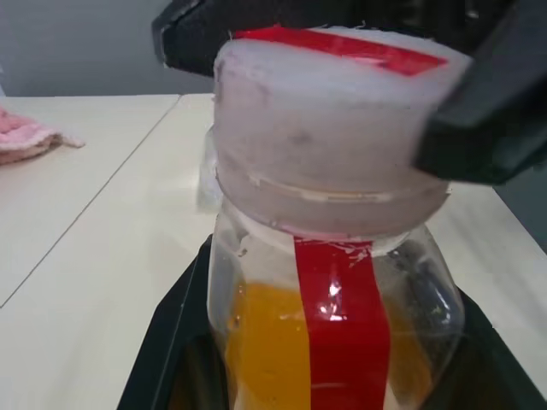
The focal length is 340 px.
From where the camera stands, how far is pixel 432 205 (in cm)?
6.6

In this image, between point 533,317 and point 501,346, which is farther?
point 533,317

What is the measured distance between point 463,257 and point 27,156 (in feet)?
1.80

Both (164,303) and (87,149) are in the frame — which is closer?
(164,303)

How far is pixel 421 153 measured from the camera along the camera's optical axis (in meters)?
0.06

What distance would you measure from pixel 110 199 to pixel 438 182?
37.4cm

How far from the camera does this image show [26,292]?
0.27 metres

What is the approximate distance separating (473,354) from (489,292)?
23.3 cm

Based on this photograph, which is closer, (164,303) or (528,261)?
(164,303)

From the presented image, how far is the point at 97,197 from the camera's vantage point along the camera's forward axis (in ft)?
1.24

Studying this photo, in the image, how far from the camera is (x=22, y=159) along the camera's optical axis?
1.524 ft

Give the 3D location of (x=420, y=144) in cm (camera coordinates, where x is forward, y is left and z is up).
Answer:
(6.1, -2.6, 1.1)

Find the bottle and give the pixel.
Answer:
(333, 342)

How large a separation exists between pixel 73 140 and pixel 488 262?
0.54 m

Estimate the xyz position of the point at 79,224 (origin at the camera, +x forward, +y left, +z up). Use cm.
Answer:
(33.9, 19.6, -1.9)

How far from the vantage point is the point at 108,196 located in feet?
1.24

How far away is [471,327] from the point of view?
64mm

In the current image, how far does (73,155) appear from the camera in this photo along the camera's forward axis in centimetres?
46.3
